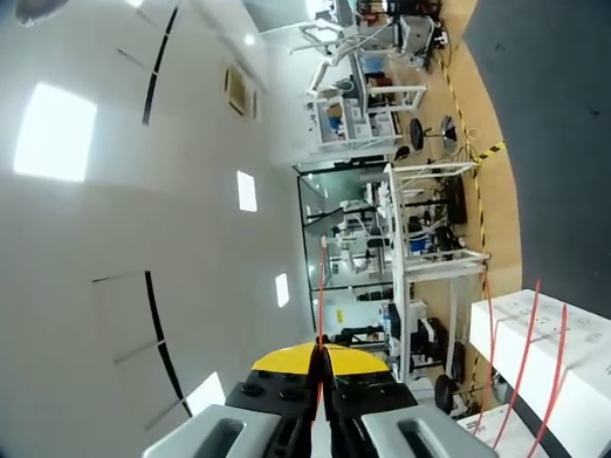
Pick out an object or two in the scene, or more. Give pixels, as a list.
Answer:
- blocks [572,362]
- red tape strand [321,306]

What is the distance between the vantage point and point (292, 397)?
0.059 metres

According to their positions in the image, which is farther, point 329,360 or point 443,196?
point 443,196

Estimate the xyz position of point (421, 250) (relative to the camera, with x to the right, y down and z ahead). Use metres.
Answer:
(1.536, 0.271, 3.002)

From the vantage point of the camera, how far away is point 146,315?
1.552 m

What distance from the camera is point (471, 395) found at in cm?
153.2

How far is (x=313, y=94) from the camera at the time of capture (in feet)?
7.286

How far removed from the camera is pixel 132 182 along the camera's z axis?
5.181 feet

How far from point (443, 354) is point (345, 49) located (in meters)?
3.508

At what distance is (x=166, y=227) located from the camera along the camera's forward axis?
1.963 m

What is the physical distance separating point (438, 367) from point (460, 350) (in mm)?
883

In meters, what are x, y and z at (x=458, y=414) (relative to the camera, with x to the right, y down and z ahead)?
(1.464, 1.804, 1.545)

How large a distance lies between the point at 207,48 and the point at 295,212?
13.318 ft

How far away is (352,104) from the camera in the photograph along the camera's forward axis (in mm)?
4037

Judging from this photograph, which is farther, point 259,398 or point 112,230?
point 112,230

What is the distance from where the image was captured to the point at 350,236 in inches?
115.15

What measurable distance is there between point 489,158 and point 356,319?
4.701 m

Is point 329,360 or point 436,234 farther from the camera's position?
point 436,234
